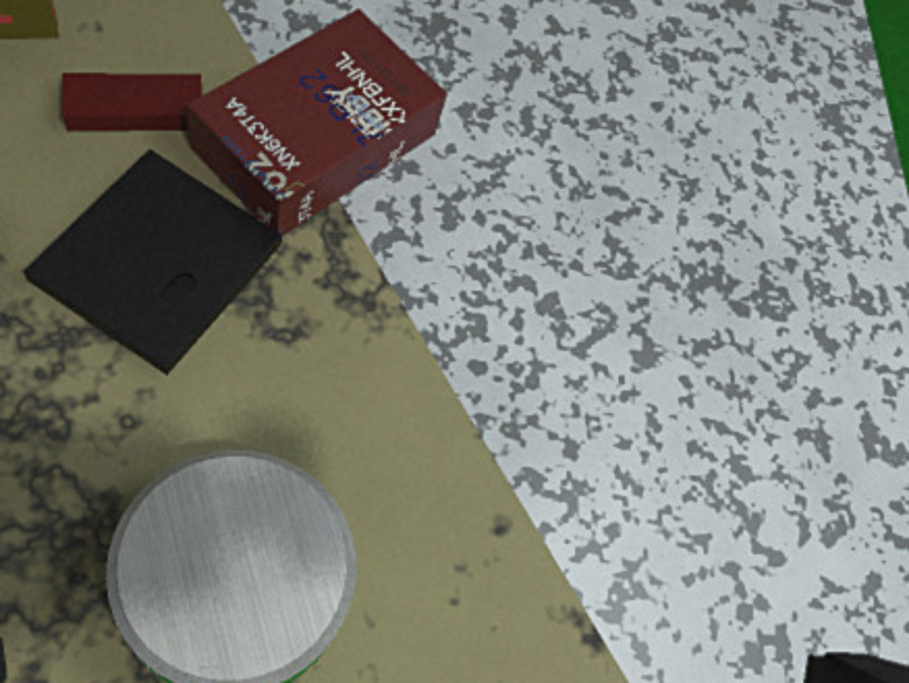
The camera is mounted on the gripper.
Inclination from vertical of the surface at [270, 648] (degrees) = 90°
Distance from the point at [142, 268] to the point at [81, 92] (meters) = 0.09 m
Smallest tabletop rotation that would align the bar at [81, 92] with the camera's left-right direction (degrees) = 10°
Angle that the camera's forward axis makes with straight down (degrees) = 30°
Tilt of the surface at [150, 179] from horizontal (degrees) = 0°
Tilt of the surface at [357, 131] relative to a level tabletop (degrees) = 1°
